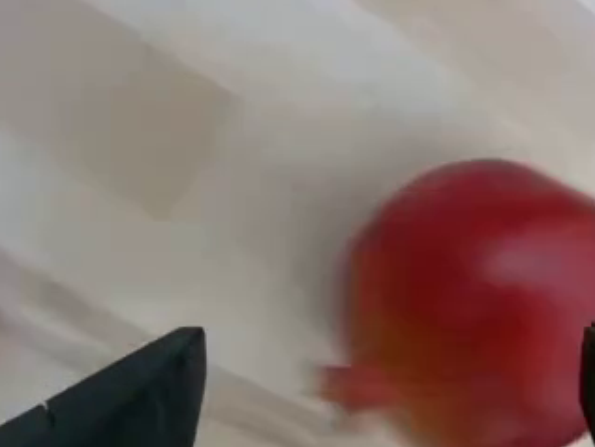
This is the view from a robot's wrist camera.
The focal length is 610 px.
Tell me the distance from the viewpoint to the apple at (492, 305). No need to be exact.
Around 15 centimeters.
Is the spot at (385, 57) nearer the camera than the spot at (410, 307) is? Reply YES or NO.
NO
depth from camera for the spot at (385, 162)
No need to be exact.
Estimated at 20 centimeters.
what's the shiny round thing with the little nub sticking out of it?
it looks like a red fruit, maybe a pomegranate or an apple, and it could be a toy.
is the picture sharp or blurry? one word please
blurry
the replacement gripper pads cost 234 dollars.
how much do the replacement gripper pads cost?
they cost 234 dollars.
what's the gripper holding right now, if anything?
nothing visible
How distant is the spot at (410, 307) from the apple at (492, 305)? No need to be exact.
2 centimeters or so.
